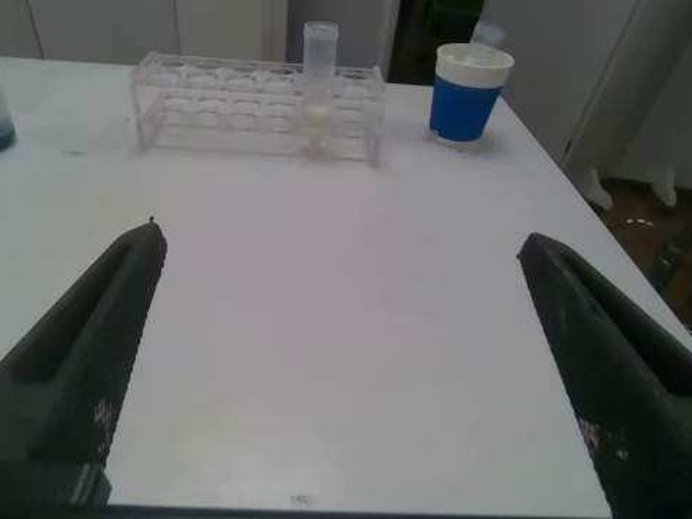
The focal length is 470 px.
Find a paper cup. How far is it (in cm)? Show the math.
Pixel: (472, 67)
Edge pixels: (466, 142), (476, 46)
Span in the image = sqrt((476 - 466)**2 + (142 - 46)**2) = 97 px
Actual span ~ 9.8 cm
Depth = focal length * actual span / span in the image = 470 * 9.8 / 97 = 47.5 cm
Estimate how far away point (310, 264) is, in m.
0.348
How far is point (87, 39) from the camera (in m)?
1.307
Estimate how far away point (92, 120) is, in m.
0.513
